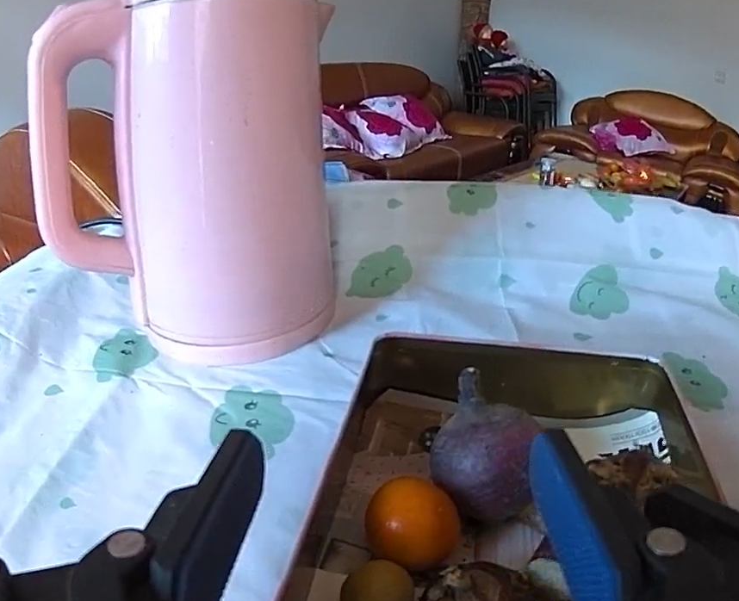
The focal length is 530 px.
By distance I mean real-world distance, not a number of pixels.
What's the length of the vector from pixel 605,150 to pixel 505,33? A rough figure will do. Just about 159 cm.
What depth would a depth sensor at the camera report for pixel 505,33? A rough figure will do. 395 cm from the camera.
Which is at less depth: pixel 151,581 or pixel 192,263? Pixel 151,581 is closer to the camera.
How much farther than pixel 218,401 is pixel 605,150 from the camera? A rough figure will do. by 283 cm
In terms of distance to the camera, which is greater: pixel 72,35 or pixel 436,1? Pixel 436,1 sits farther back.
